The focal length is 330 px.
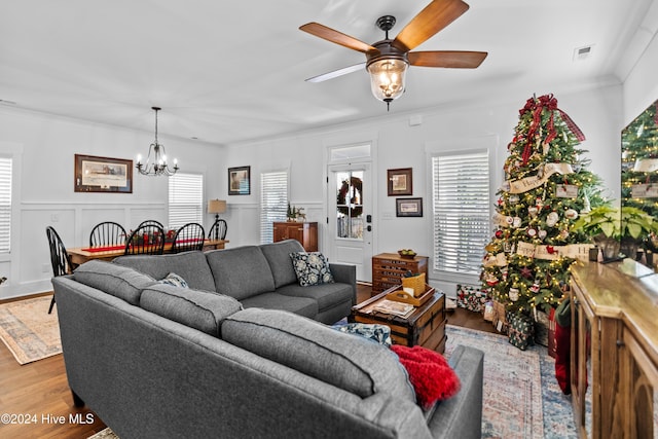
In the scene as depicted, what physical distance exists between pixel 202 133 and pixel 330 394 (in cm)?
626

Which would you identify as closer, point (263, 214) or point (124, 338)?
point (124, 338)

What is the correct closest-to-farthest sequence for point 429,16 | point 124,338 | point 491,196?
1. point 124,338
2. point 429,16
3. point 491,196

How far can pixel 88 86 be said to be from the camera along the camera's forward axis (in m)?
3.85

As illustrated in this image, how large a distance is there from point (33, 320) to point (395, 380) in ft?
14.9

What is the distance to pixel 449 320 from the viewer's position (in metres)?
3.79

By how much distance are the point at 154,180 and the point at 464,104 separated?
5.46 metres

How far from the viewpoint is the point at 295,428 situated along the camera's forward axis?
0.84 metres

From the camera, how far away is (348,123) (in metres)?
5.46

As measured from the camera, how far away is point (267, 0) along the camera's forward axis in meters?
2.27

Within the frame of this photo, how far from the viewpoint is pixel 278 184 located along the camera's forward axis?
6547mm

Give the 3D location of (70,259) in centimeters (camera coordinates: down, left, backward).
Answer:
(47, 306, -389)

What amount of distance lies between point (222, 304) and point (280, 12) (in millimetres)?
2156

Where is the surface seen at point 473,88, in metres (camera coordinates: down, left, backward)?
(-1.56, -1.73, -3.93)

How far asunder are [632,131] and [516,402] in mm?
2188

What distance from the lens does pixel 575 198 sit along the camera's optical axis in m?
2.96

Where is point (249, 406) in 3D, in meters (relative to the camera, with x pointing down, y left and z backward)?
(0.54, 0.23, -0.95)

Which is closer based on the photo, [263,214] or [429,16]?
[429,16]

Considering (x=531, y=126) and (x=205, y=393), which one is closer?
(x=205, y=393)

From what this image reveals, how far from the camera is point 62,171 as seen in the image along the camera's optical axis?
5.11 meters

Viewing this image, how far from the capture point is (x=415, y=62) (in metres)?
2.46

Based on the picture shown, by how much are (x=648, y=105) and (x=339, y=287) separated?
304 cm

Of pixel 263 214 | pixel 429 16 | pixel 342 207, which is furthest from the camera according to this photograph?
pixel 263 214
